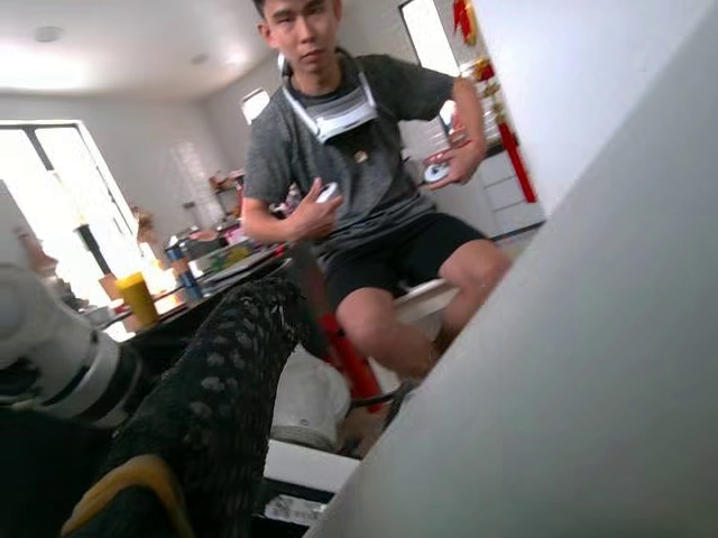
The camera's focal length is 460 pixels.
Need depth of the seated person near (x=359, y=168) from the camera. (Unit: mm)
Approx. 1071mm

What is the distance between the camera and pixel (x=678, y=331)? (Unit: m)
Approx. 0.086m

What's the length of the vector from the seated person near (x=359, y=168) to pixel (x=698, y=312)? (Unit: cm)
Approx. 102.6cm

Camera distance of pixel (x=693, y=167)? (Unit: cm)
Approx. 7.6cm

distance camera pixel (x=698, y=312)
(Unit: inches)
Approx. 2.9in

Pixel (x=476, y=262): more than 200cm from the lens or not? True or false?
False

